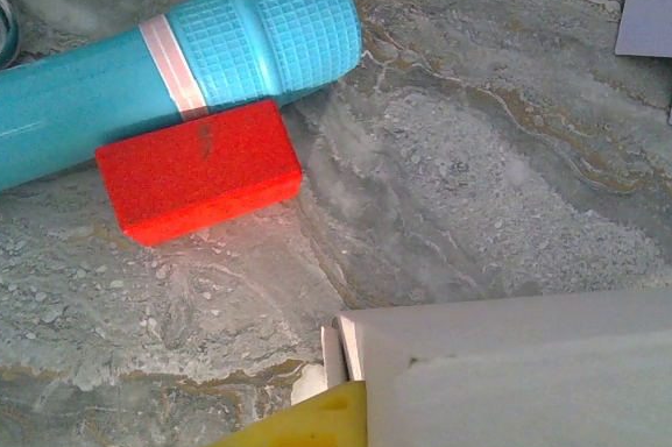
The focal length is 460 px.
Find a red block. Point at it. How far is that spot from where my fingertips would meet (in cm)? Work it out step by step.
Where the fingertips would meet: at (368, 408), depth ≈ 9.3 cm
Red block: at (182, 178), depth ≈ 14.6 cm
Ahead = object depth − fingertip depth = 14.6 − 9.3 = 5.3 cm
Right of the fingertips ≈ -5.9 cm
Down from the fingertips ≈ -5.4 cm
Straight-line distance = √(ahead² + right² + down²) = √(5.3² + (-5.9)² + (-5.4)²) = 9.6 cm
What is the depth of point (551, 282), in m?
0.199
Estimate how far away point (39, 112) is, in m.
0.137
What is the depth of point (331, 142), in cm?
19.0
